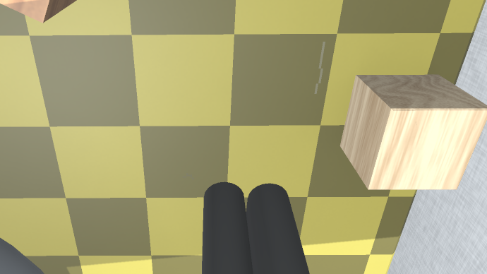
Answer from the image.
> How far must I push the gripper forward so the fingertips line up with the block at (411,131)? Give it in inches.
0.3 inches.
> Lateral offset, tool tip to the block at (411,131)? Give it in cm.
Right by 3.8 centimeters.
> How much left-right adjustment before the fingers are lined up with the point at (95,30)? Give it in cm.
Left by 3.8 centimeters.
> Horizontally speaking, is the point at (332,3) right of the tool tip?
Yes.
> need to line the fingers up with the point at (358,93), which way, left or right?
Right.
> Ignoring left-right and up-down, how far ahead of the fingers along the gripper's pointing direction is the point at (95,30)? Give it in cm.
2.9 centimeters.
